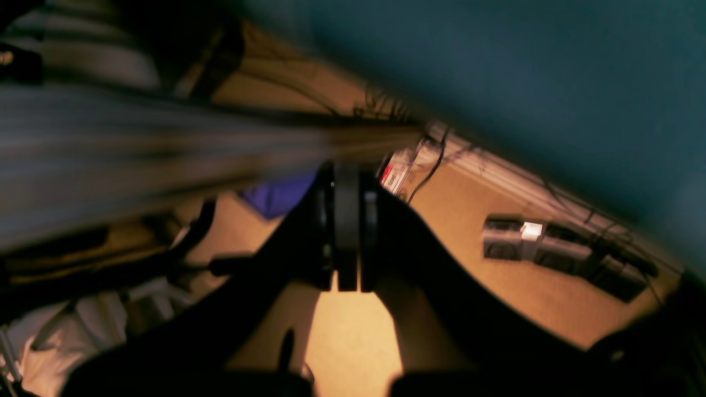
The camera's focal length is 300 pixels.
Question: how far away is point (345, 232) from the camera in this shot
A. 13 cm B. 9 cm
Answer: B

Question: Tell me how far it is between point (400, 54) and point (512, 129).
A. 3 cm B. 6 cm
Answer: B

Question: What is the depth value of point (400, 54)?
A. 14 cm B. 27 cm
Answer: A

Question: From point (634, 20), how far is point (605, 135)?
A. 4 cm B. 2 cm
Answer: A

